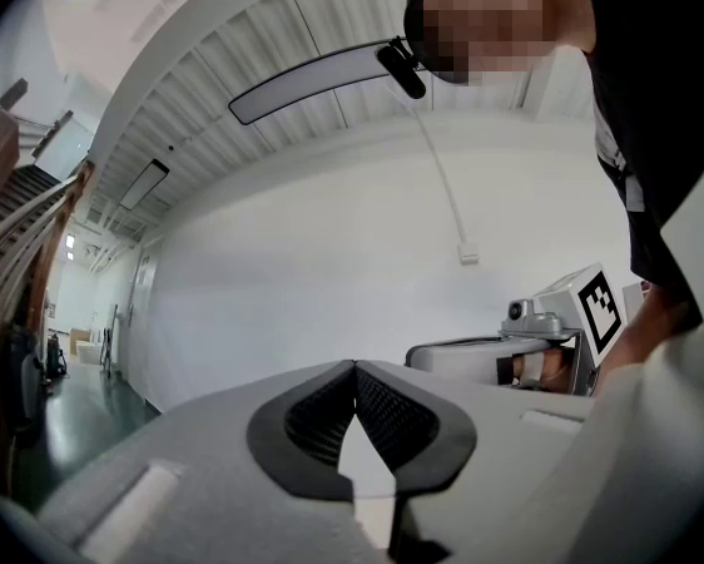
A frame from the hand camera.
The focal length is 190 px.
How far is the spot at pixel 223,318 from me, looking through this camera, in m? It's roughly 1.228 metres from the lens.
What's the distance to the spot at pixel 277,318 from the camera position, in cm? Maybe 109.3 centimetres.
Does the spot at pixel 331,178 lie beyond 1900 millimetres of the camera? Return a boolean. false
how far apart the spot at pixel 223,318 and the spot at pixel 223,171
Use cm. Close to 173.5 centimetres.
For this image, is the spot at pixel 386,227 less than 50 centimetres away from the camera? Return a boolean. false
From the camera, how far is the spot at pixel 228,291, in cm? Roughly 127.7 centimetres from the viewpoint.
